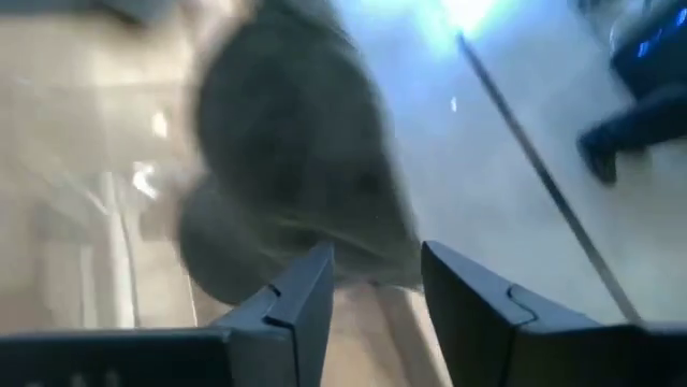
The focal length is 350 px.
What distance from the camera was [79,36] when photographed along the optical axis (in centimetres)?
34.4

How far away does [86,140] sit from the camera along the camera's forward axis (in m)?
0.30

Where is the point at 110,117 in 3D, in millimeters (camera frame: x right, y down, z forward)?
(-218, -70, 314)

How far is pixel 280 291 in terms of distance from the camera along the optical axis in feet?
0.23

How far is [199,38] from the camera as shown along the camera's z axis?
0.38 m

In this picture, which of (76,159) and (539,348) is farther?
(76,159)

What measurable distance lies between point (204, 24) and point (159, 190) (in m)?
0.21

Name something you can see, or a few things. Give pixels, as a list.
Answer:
- hat (290, 161)

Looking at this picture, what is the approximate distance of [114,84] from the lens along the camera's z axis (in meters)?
0.33

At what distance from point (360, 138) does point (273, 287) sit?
0.09 m

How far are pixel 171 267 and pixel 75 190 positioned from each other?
0.334ft

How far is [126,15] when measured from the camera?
0.37 meters

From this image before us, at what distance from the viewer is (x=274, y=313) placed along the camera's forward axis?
0.06m

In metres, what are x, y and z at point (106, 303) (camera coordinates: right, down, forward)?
(-0.176, 0.079, 0.250)

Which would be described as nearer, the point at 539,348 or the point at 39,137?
the point at 539,348

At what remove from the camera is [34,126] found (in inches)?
11.54

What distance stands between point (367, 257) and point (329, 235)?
0.83 inches

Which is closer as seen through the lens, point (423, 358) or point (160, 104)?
point (423, 358)
